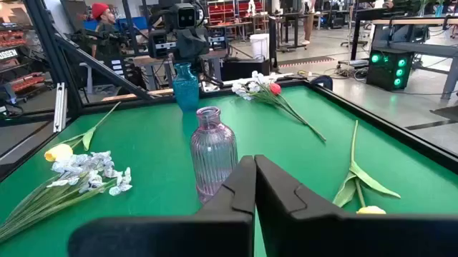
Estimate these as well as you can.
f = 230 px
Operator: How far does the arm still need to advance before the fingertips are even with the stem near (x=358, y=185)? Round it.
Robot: 17 centimetres
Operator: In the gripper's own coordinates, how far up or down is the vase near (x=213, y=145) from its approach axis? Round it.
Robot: 6 centimetres down
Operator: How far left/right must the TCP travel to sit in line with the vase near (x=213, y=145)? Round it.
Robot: 3 centimetres to the left
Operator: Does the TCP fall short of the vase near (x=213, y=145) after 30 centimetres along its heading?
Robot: No
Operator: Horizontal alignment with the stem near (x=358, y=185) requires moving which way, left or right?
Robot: Right
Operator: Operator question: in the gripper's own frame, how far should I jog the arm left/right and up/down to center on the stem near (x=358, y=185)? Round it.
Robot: 16 centimetres to the right and 13 centimetres down
